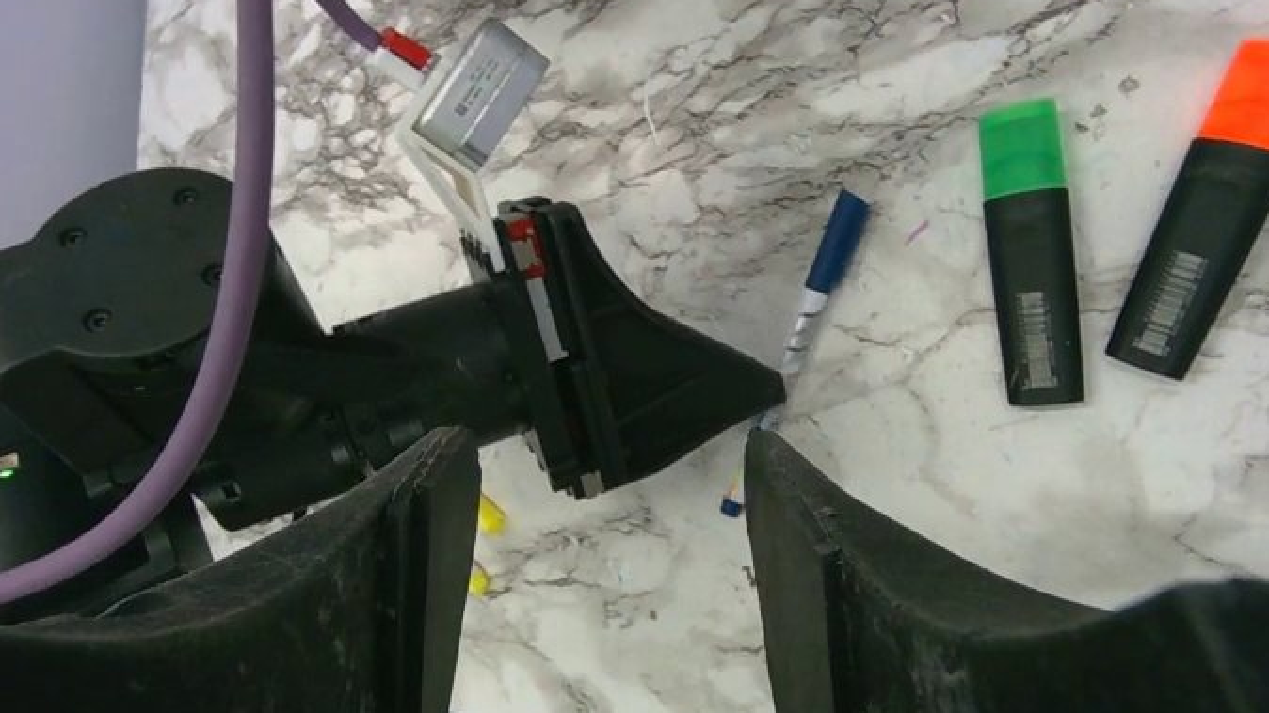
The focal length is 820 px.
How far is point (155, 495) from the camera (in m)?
0.196
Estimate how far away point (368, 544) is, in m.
0.093
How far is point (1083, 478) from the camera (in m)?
0.276
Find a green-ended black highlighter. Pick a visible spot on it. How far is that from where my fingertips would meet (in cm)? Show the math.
Where the fingertips would meet: pixel (608, 449), depth ≈ 14.9 cm
Green-ended black highlighter: pixel (1036, 275), depth ≈ 27.5 cm
Forward = object depth - fingertip depth = 27.5 - 14.9 = 12.6 cm
Right of the fingertips ≈ 14.0 cm
Down from the fingertips ≈ -4.3 cm
Straight-line distance = sqrt(forward^2 + right^2 + down^2) = sqrt(12.6^2 + 14.0^2 + (-4.3)^2) = 19.3 cm
